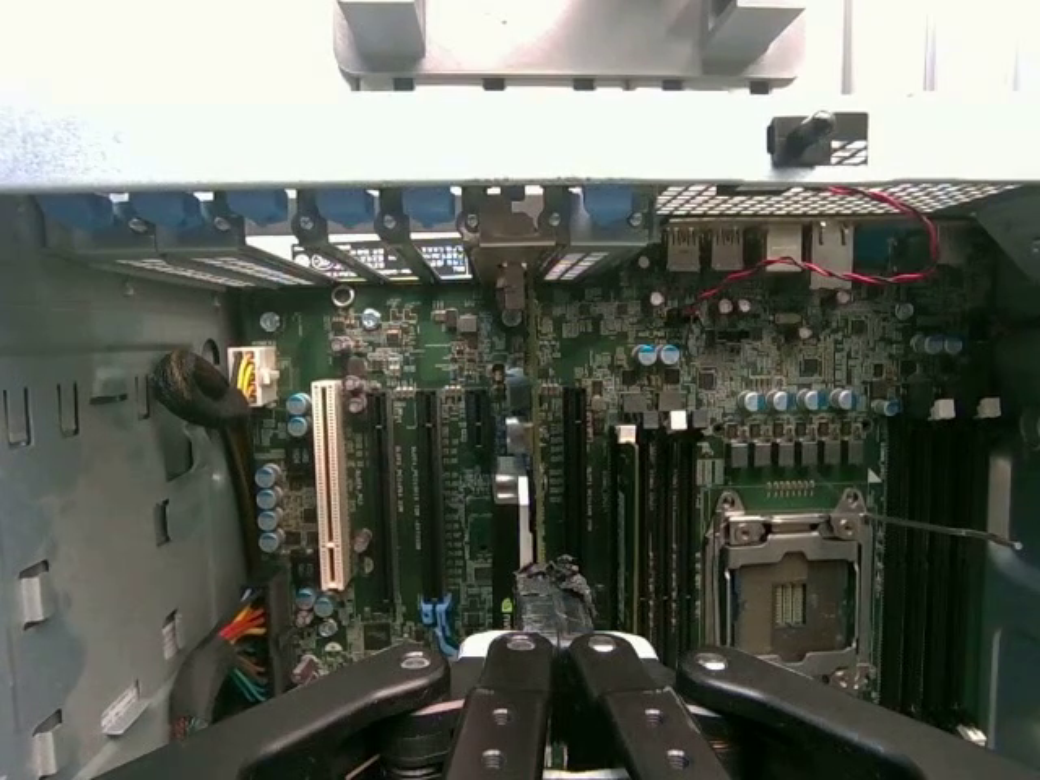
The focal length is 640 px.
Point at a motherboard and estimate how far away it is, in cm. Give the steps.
Position in the image: (670, 429)
Edges: (253, 449), (890, 464)
Apparent span = sqrt((890 - 253)**2 + (464 - 449)**2) = 637 px
Real span ~ 27.6 cm
Depth = focal length * real span / apparent span = 640 * 27.6 / 637 = 27.7 cm
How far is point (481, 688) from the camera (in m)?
0.09
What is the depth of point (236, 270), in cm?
20.2
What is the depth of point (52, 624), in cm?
15.8
